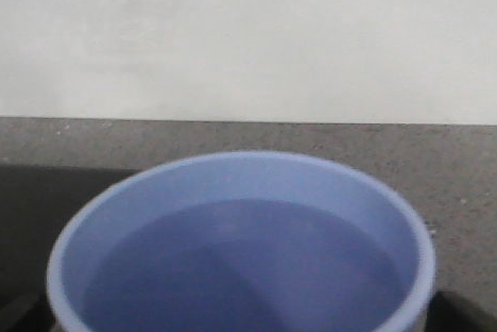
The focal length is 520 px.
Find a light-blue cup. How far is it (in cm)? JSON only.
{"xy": [241, 322], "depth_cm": 16.5}
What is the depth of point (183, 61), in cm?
42.0
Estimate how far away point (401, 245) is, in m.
0.122
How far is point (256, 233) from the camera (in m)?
0.157
